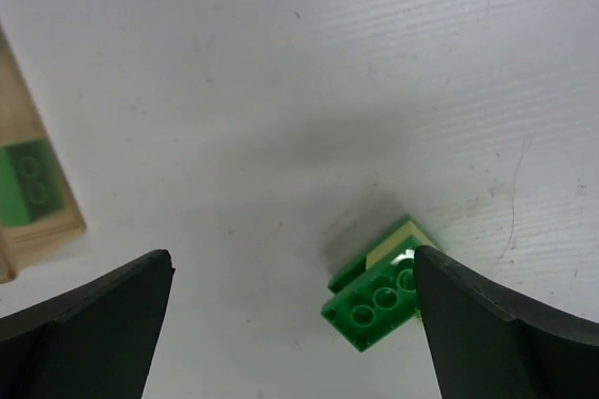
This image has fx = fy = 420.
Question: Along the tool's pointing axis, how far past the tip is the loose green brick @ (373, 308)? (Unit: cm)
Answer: About 1.6 centimeters.

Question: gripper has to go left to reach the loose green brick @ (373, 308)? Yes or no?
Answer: no

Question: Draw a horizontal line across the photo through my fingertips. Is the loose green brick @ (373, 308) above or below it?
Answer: In the photo, the loose green brick @ (373, 308) is below the fingertips.

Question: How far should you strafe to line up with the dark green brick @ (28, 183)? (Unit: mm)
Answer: Roughly 156 millimeters to the left for the dark green brick @ (28, 183).

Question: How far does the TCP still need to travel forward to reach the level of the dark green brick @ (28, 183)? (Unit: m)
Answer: I'd say 0.083 meters.

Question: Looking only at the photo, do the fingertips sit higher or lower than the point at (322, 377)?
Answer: The fingertips are higher in the photo.

